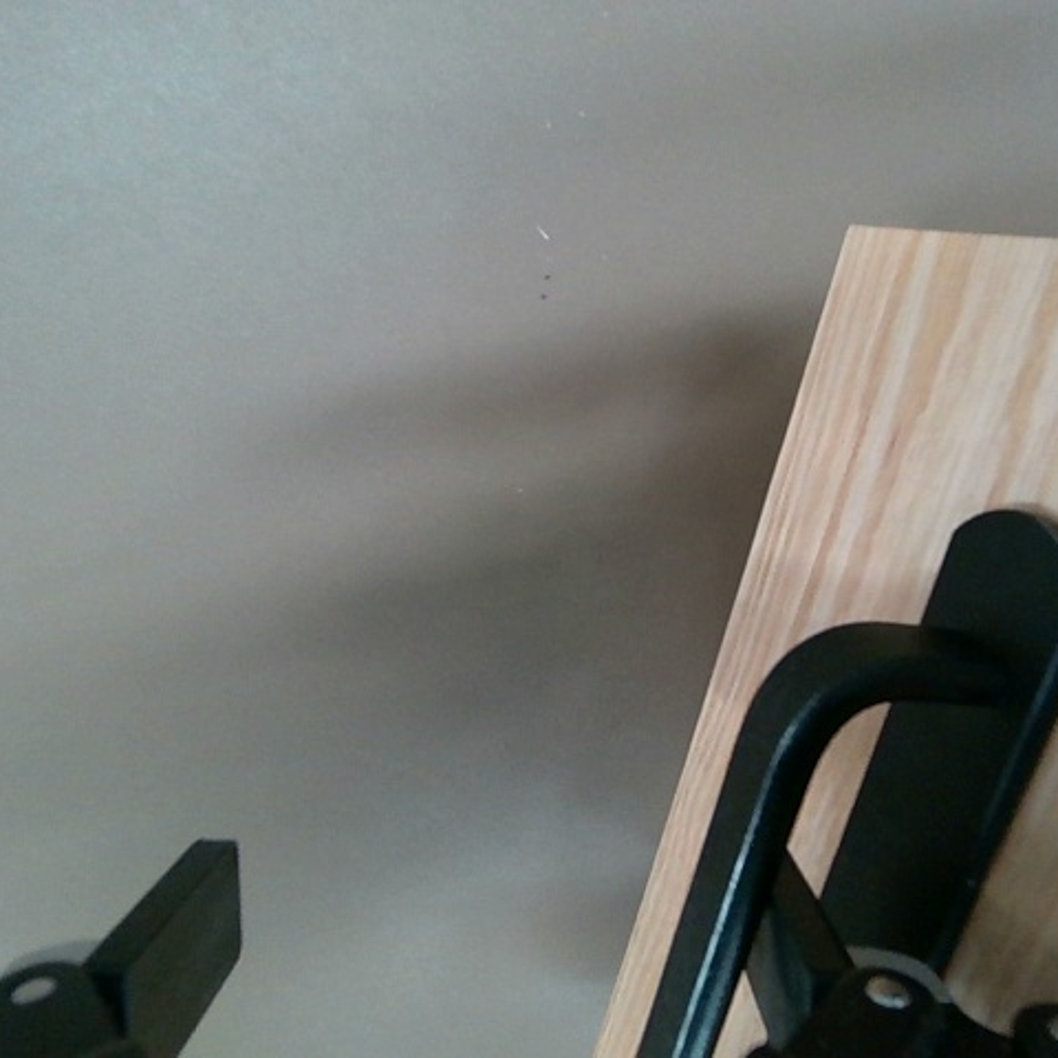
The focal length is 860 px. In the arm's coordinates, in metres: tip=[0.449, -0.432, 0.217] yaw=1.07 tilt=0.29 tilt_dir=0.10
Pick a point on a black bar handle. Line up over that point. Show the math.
Black bar handle: pixel (761, 818)
Going straight down, the gripper lands at: (426, 469)
Gap right in the picture ≈ 0.037 m
Gap up in the picture ≈ 0.026 m, after correcting for the viewing angle (in raw pixels, the point is below the landing spot)
Picture right, in the arm's axes = (cos(yaw), sin(yaw)) = (cos(1.07), sin(1.07)) = (0.480, 0.877)
Picture up, in the arm's axes = (-sin(yaw), cos(yaw)) = (-0.877, 0.480)
Move = gap right * picture right + gap up * picture up = 0.037 * (0.480, 0.877) + 0.026 * (-0.877, 0.480) = (-0.005, 0.045) m
Target = tip + move = (0.449, -0.432) + (-0.005, 0.045) = (0.444, -0.387) m
Length of the move = sqrt((-0.005)^2 + 0.045^2) = 0.045 m
Lined up already (within 0.02 m)? 0.045 >= 0.02, so no
